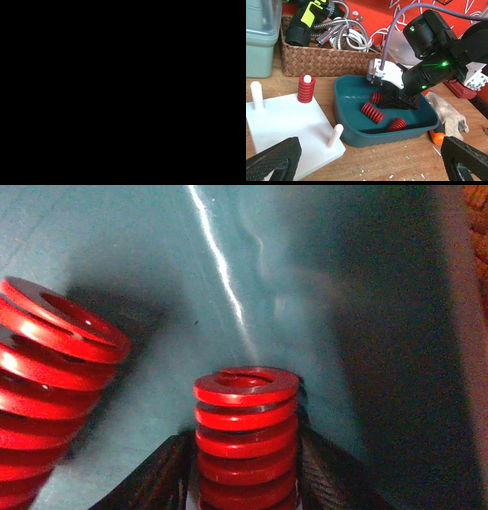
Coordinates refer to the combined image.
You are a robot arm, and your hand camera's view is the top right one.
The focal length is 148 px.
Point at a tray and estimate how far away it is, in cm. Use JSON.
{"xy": [378, 137], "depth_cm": 25.9}
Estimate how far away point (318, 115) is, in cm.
29.4
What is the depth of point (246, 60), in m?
0.274
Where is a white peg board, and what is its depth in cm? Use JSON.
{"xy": [287, 124], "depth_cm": 25.7}
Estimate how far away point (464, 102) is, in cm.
62.8
